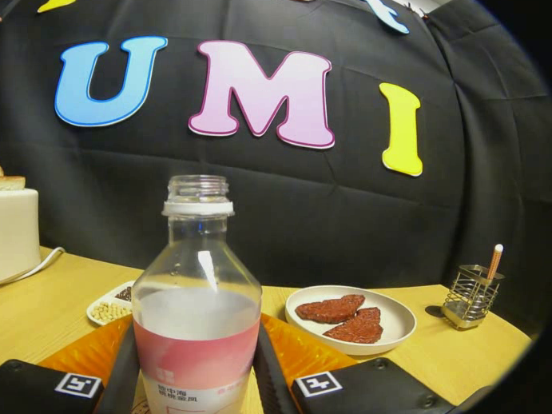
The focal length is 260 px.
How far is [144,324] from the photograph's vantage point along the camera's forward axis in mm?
89

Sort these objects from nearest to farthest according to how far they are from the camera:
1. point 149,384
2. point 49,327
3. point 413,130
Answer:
point 149,384
point 49,327
point 413,130

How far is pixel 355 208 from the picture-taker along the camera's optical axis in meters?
0.620

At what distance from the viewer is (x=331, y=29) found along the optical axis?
23.26 inches

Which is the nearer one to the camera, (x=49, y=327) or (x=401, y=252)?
(x=49, y=327)

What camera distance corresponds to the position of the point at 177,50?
0.514m

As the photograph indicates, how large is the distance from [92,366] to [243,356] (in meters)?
0.066

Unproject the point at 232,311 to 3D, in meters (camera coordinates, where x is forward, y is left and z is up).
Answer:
(0.098, 0.015, -0.048)

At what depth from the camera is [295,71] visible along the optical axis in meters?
0.572

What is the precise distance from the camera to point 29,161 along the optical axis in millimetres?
456

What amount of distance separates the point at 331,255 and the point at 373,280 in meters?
0.168

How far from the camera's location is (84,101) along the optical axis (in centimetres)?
47.7

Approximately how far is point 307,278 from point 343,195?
0.239 m

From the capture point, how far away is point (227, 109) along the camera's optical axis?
0.548 metres

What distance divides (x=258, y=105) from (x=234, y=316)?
0.561 meters

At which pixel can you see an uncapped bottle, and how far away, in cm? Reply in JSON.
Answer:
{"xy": [196, 326], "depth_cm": 8.9}

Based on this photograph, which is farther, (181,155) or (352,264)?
(352,264)

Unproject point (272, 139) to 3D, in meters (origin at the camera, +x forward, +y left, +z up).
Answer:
(0.571, 0.003, 0.172)
